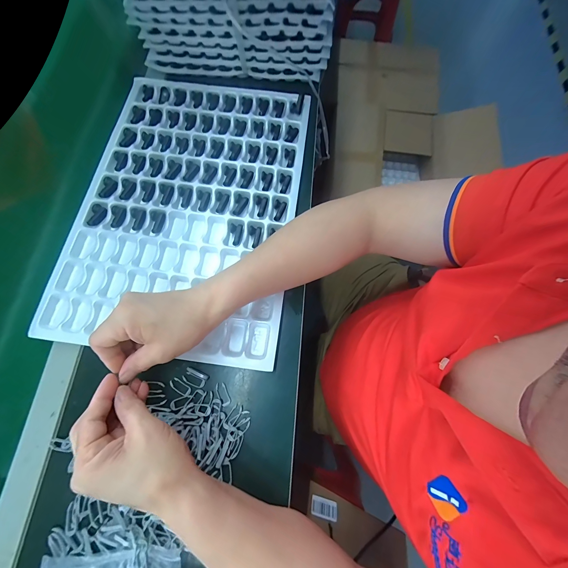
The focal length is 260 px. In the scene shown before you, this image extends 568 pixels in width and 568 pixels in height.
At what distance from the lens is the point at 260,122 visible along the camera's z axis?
44.9 cm

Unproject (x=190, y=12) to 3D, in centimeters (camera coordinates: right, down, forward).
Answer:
(-14.6, -42.3, 40.1)

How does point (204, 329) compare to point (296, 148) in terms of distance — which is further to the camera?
point (296, 148)

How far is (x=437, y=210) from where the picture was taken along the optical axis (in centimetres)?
28.1

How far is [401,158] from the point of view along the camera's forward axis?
1067 millimetres

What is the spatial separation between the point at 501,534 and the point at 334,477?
1.732 feet

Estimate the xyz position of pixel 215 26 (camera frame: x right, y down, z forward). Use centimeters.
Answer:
(-11.1, -41.7, 41.7)

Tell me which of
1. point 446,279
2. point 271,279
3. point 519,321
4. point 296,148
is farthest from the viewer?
point 296,148

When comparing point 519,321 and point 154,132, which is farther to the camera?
point 154,132

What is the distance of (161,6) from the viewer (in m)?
0.396

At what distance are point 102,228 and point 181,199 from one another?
0.124 meters

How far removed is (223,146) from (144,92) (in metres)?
0.188

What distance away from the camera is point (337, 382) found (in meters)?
0.419

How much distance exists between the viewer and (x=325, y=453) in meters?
0.718

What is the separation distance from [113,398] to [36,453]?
0.554 ft

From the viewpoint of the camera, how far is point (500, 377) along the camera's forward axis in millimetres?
199

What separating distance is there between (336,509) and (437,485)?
402 mm

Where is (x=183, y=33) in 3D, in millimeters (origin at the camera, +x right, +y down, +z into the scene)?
(-169, -420, 432)

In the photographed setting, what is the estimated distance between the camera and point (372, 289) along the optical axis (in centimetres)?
54.1

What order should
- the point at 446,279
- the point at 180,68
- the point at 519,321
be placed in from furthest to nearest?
the point at 180,68 > the point at 446,279 > the point at 519,321

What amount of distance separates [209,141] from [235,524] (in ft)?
1.695

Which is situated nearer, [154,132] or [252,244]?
[252,244]

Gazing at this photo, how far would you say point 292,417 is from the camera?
0.333 meters
